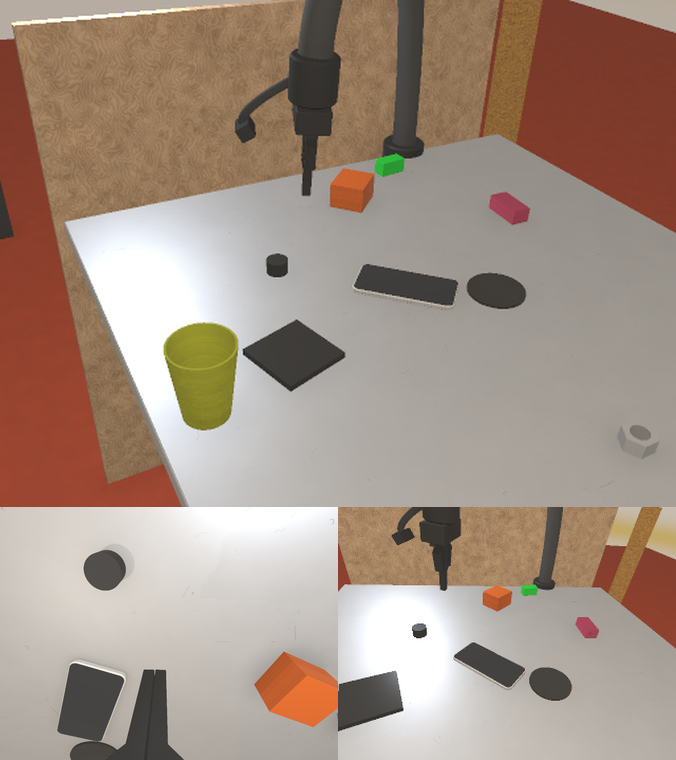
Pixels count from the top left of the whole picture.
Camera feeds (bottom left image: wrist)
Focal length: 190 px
does the camera sit more than 0.3 m from the cylinder at pixel column 104, row 569 -> nope
does the camera sit more than 0.1 m from the phone at pixel column 89, row 699 -> yep
does the camera sit more than 0.7 m from the coaster at pixel column 92, row 751 -> nope
does the camera sit more than 0.09 m from the block at pixel column 299, row 690 -> yep
does the camera sit more than 0.4 m from the point at column 167, row 535 -> nope
does the camera sit more than 0.1 m from the point at column 220, row 543 -> yep
Can you tell how far the point at column 326, row 572 is from the camera, in m? Answer in a sentence. -> The photo places the point at column 326, row 572 at a depth of 0.204 m.
